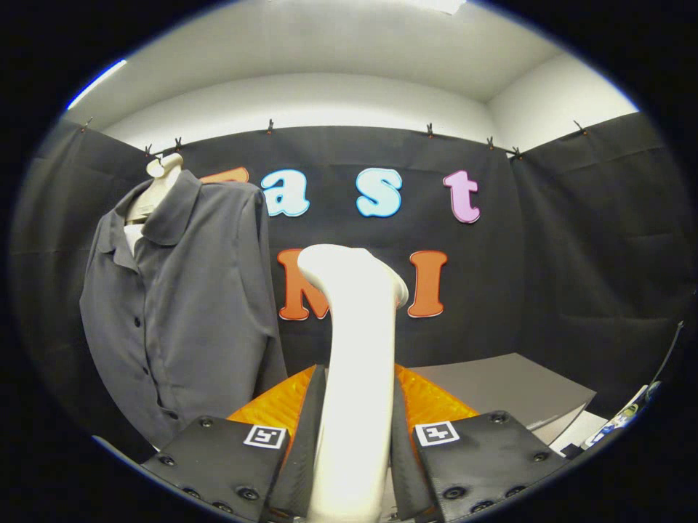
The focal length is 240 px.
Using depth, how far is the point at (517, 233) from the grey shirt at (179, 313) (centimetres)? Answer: approx. 133.3cm
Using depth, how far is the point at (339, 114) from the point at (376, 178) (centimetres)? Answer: approx. 97.2cm
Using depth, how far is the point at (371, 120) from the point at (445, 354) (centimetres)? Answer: approx. 178.1cm
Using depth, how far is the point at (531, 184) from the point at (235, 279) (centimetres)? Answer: approx. 138.4cm
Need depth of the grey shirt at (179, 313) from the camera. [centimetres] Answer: approx. 26.6cm
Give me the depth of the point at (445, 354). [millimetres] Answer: approx. 958mm
